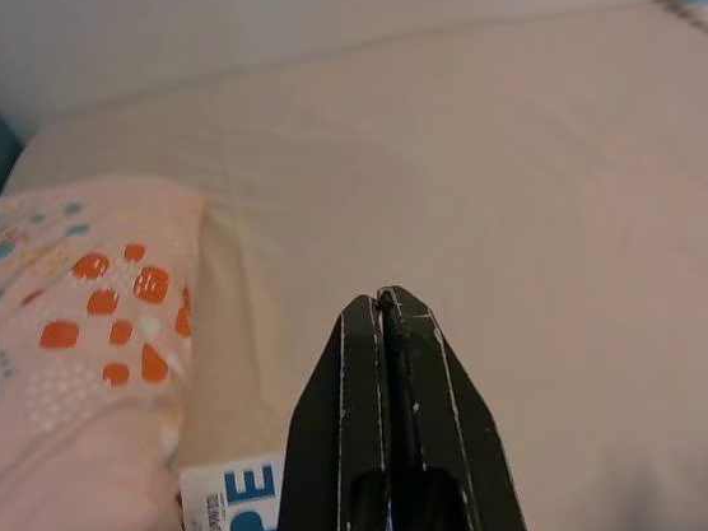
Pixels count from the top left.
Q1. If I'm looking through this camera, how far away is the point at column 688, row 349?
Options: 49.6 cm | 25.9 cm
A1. 49.6 cm

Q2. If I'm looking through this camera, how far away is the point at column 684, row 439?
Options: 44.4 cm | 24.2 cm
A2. 44.4 cm

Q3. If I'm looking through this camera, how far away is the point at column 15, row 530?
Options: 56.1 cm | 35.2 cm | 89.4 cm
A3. 35.2 cm

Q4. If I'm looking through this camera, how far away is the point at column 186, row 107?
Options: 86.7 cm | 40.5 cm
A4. 86.7 cm

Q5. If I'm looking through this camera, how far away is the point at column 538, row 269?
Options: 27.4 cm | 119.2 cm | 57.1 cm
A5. 57.1 cm

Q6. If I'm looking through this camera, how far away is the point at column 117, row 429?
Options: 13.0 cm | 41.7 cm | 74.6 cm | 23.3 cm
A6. 41.7 cm

